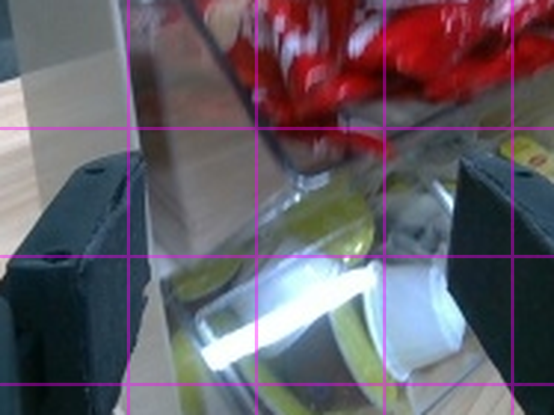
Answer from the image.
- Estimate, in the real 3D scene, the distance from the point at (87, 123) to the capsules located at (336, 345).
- About 12.3 centimeters apart.
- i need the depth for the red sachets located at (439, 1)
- 15.2 centimeters.
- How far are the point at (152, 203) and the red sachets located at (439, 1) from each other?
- Somewhere around 10.2 centimeters.
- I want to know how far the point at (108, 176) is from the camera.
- Roughly 9.2 centimeters from the viewpoint.
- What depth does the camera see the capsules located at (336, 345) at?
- Depth: 24.7 centimeters.
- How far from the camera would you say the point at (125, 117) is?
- 17.5 centimeters, roughly.
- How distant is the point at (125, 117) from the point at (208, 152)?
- Roughly 2.7 centimeters in a straight line.
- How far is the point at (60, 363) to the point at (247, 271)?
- The distance is about 18.6 centimeters.
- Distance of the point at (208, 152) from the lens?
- Maybe 16.9 centimeters.
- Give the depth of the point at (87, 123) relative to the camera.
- 19.8 centimeters, roughly.
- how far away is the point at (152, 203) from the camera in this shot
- 19.8 centimeters or so.
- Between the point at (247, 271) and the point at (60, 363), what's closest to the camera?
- The point at (60, 363), it seems.
